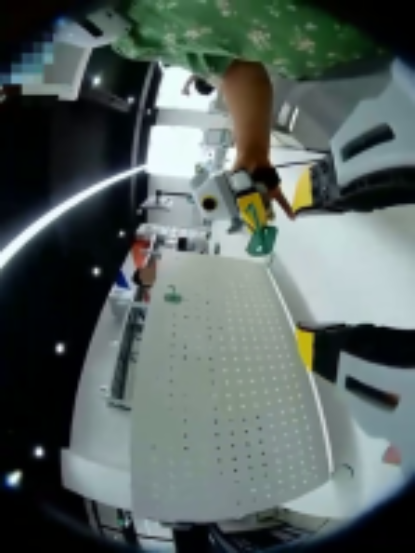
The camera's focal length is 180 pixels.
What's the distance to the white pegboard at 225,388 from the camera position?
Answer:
Roughly 28.6 centimeters.
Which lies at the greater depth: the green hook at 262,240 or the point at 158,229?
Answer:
I'd go with the point at 158,229.
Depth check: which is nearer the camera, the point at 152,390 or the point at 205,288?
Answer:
The closer one is the point at 152,390.
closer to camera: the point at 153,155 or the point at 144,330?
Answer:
The point at 144,330, I think.
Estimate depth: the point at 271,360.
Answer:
That's 34.7 centimeters.
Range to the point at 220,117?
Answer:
It's about 396.5 centimeters away.
